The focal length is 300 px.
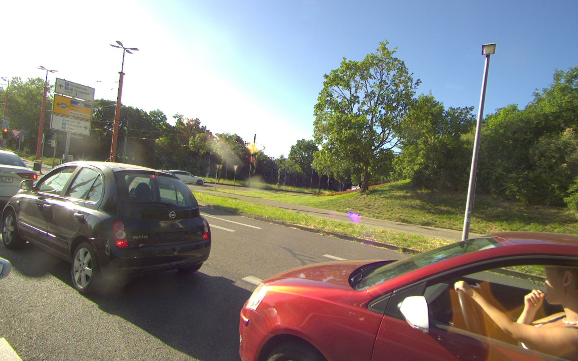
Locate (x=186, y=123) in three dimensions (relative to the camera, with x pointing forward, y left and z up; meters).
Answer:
(75.87, 26.49, 15.99)

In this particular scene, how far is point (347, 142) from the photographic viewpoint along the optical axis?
64.4 feet

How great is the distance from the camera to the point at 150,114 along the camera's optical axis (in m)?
72.9

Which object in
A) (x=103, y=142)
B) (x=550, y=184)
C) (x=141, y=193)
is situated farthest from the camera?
(x=103, y=142)

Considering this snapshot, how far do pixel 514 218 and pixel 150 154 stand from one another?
232 ft

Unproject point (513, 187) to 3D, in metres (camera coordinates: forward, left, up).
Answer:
(17.10, -12.83, 0.04)

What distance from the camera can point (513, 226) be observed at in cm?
1464

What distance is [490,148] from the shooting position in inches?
744

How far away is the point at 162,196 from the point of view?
3.91 m

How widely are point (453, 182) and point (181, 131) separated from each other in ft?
231

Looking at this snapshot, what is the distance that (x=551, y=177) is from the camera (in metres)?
16.3

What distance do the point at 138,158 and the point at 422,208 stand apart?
66.7m

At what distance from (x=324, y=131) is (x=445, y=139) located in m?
8.33

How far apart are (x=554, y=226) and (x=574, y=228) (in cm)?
73

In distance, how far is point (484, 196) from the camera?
18.3 metres

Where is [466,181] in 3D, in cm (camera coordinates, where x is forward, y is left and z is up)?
(1927, -1142, 43)

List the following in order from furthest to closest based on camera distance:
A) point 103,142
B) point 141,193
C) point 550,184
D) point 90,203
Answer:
point 103,142
point 550,184
point 141,193
point 90,203

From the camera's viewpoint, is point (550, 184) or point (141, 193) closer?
point (141, 193)

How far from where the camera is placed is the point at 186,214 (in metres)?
4.03

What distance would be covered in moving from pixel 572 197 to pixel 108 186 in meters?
20.0

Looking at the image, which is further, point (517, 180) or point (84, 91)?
point (84, 91)

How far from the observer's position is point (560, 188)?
15827 millimetres

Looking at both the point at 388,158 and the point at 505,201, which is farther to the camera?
the point at 388,158
